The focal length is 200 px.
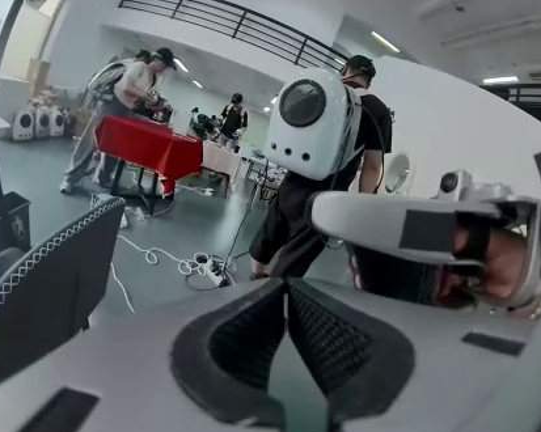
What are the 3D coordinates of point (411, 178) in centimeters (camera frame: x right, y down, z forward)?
(186.2, -43.2, 220.4)

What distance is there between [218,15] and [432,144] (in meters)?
4.988

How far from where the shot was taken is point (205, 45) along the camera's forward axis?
10.464 feet

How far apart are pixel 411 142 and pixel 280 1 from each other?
440.8cm

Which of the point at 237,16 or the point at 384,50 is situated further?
the point at 384,50

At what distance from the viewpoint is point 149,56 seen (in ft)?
4.543

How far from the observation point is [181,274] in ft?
4.279

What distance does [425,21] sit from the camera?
115.69 inches

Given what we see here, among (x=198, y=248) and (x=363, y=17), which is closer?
(x=198, y=248)

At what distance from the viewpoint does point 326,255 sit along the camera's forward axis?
2456 mm

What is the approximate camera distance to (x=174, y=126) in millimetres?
1778

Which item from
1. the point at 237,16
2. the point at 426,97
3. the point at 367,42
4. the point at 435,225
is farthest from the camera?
the point at 367,42

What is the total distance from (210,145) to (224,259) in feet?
5.376

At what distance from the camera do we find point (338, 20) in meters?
3.248

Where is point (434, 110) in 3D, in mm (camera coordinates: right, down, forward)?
(2227, -1343, 1910)

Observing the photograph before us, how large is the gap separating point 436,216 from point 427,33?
7804mm

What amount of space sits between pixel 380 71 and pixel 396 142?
1.853m

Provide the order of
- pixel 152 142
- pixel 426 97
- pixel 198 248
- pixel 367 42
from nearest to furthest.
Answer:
pixel 152 142
pixel 198 248
pixel 426 97
pixel 367 42

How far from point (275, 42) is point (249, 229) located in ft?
13.832

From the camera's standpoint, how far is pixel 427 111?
201.0cm

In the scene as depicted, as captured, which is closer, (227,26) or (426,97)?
(426,97)

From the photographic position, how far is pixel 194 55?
12.258 ft

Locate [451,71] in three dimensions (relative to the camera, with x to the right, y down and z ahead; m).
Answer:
(6.033, -4.530, 3.873)
